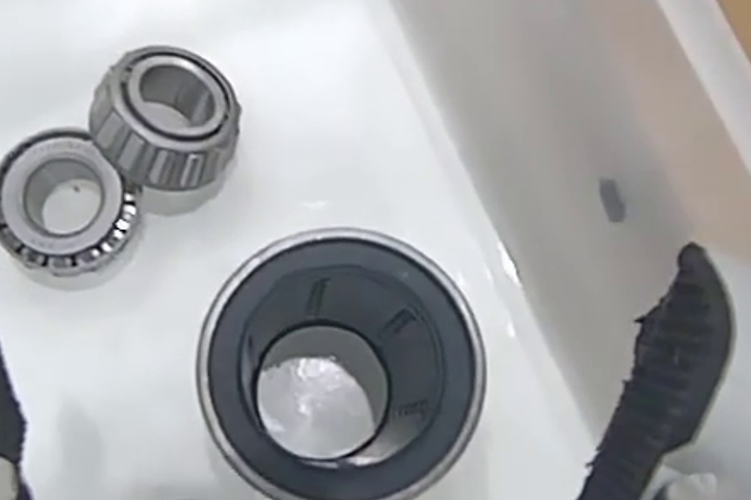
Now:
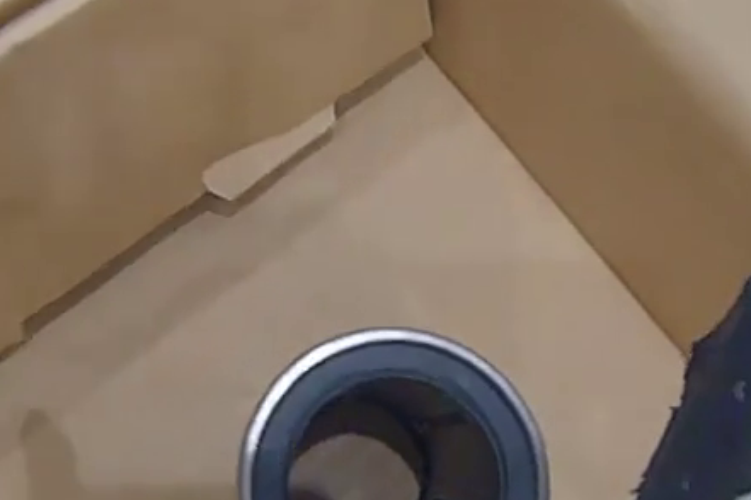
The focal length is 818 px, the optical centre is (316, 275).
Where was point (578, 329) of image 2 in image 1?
out of view
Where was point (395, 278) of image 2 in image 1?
out of view
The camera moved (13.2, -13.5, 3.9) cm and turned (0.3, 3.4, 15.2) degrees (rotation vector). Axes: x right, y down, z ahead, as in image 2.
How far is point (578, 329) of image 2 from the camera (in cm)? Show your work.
Same point in image 1: out of view, so can't triangulate
Depth ≈ 20.1 cm
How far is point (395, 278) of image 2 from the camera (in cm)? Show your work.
Same point in image 1: out of view, so can't triangulate
Depth ≈ 20.5 cm
